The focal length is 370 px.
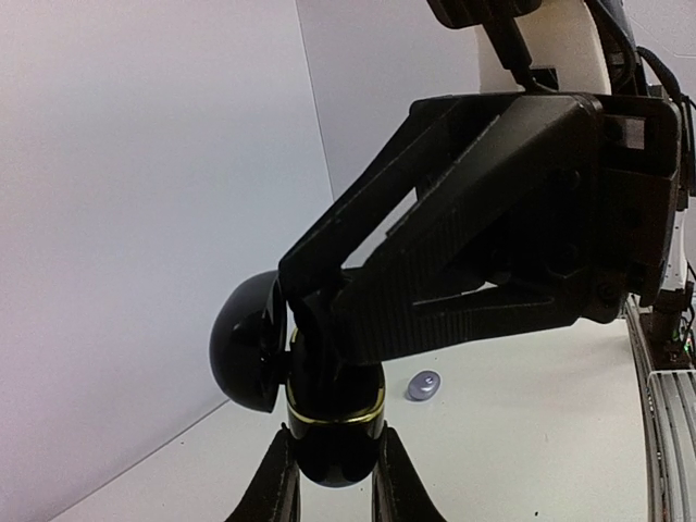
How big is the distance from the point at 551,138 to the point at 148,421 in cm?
69.0

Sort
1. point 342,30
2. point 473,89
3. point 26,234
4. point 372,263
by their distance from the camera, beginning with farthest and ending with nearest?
point 342,30, point 473,89, point 26,234, point 372,263

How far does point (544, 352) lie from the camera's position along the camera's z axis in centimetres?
61.3

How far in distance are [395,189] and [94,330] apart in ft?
1.866

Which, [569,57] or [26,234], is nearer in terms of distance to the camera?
[569,57]

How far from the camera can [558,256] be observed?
8.9 cm

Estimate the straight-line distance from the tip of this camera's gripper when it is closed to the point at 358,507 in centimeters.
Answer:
39.0

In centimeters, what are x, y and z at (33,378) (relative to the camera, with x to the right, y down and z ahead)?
(-44.4, 18.1, 38.9)

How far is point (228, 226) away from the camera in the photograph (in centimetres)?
71.6

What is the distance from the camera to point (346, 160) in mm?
957

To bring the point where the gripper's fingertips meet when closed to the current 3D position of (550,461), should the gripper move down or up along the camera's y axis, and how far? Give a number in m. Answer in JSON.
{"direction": "down", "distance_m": 0.215}

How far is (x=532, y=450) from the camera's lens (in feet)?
1.313

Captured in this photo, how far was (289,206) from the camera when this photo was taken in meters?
0.866

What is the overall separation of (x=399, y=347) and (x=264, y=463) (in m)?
0.041

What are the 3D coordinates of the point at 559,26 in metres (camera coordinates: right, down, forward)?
(0.068, -0.070, 0.084)

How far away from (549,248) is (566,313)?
0.065 feet

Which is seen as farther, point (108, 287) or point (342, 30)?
point (342, 30)

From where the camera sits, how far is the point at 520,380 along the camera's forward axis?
558 mm

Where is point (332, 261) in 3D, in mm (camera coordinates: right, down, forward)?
(-1, 2, 88)

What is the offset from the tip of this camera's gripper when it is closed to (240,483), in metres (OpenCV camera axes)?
(-0.139, 0.275, 0.354)

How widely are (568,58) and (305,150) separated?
2.839ft

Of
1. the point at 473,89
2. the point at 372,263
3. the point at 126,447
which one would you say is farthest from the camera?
the point at 473,89

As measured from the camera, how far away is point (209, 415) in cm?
62.4

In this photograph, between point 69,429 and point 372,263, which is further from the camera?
point 69,429

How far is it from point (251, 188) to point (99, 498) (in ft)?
2.175

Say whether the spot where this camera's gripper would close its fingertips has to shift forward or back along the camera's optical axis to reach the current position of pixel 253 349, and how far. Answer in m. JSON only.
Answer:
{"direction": "back", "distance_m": 0.019}

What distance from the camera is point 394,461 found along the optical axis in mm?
75
